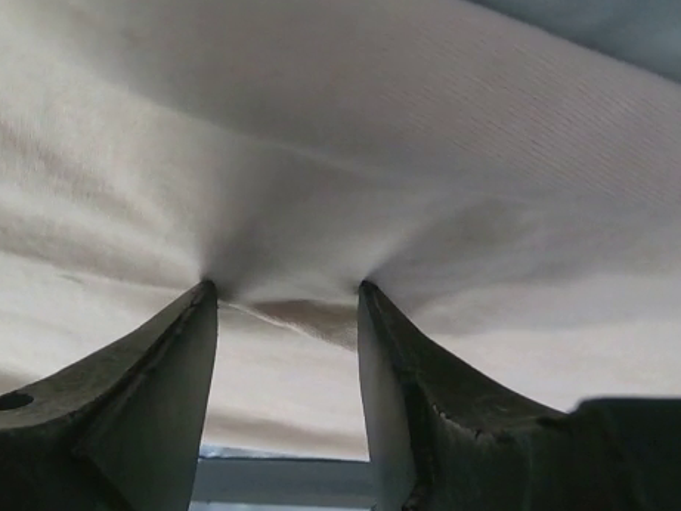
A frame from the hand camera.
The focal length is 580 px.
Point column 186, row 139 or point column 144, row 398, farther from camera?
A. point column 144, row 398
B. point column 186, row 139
B
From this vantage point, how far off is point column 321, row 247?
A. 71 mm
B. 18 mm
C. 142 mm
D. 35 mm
C
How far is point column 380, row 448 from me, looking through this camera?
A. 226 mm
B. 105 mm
B
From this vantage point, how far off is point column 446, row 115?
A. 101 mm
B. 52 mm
A
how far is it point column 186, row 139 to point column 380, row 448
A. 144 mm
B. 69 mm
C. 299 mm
B
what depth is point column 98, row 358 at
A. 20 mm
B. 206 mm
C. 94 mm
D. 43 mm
C
